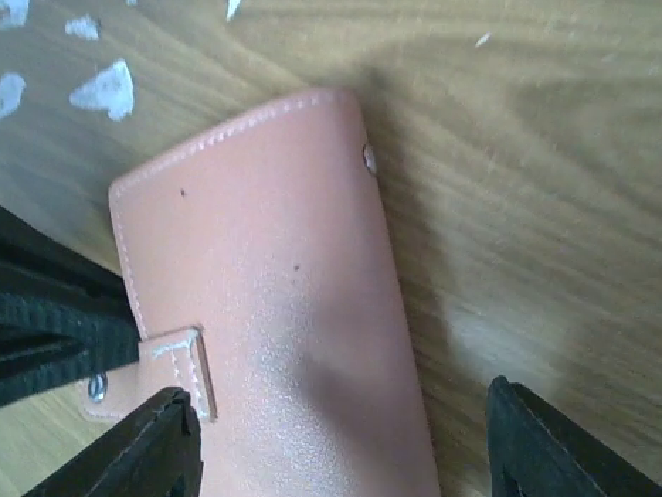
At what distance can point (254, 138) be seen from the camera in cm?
11.5

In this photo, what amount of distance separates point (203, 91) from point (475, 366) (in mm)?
101

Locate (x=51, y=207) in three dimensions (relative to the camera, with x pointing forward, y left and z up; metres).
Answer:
(0.196, 0.099, 0.015)

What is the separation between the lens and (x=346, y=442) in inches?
4.27

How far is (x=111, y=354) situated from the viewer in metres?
0.151

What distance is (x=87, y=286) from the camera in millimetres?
152

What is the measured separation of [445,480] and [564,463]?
5.6 cm

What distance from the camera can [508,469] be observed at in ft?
0.297

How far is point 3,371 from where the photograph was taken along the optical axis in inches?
5.62

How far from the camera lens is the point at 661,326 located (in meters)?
0.094

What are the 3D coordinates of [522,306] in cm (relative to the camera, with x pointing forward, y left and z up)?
(10.7, -3.7, -1.1)

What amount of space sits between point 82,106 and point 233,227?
0.324 ft

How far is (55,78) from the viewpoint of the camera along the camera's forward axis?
0.192m

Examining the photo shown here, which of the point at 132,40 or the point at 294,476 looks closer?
the point at 294,476

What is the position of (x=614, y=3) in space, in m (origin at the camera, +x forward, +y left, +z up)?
(0.096, -0.051, 0.044)

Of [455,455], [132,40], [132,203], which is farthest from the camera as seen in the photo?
[132,40]

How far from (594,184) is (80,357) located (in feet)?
0.428

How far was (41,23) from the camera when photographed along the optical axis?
19.6 centimetres

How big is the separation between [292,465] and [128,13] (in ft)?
0.461

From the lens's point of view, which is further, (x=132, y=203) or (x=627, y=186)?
(x=132, y=203)

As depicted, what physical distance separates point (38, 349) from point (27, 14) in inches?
5.13

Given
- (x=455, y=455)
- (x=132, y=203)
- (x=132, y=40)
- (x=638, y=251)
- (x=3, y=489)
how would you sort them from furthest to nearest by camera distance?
1. (x=3, y=489)
2. (x=132, y=40)
3. (x=132, y=203)
4. (x=455, y=455)
5. (x=638, y=251)

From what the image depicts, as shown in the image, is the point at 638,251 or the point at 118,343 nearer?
the point at 638,251
